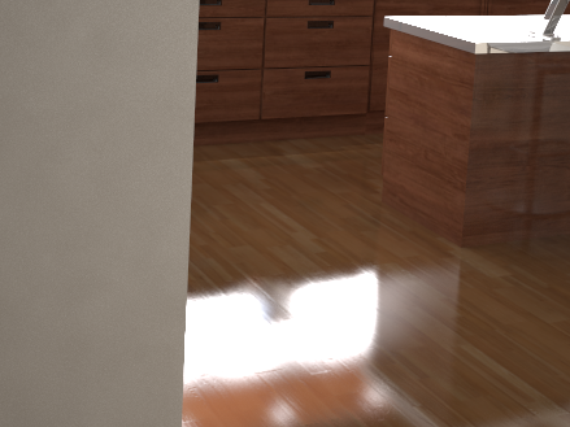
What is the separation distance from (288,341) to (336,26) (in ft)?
8.68

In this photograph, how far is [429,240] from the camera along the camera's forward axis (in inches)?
174

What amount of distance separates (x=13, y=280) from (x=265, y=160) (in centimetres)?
322

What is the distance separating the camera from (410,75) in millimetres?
4560

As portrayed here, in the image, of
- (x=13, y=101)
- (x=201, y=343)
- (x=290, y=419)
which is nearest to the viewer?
(x=13, y=101)

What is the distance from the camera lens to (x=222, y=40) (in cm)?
551

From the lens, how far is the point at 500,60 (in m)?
4.18

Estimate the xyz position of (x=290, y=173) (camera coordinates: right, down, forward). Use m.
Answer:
(0.02, -0.19, 5.25)

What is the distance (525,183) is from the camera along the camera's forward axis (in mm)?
4397

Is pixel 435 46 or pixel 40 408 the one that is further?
pixel 435 46

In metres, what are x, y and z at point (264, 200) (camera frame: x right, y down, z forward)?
(-0.09, -0.06, 4.83)

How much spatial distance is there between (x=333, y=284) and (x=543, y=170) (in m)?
1.05

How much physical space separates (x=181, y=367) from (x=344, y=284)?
59.1 inches

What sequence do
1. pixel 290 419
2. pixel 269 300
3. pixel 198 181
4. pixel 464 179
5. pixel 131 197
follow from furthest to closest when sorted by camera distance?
1. pixel 198 181
2. pixel 464 179
3. pixel 269 300
4. pixel 290 419
5. pixel 131 197

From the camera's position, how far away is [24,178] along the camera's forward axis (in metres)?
2.23

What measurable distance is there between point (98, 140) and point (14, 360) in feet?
1.49

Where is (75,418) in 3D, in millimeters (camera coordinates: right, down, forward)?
(-418, 405, 2427)

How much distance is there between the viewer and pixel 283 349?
3.42 meters

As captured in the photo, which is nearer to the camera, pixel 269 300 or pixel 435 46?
pixel 269 300

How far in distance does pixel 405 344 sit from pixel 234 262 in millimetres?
845

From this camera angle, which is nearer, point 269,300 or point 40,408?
point 40,408

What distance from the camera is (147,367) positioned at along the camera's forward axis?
246 cm

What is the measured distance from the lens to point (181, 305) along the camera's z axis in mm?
2453
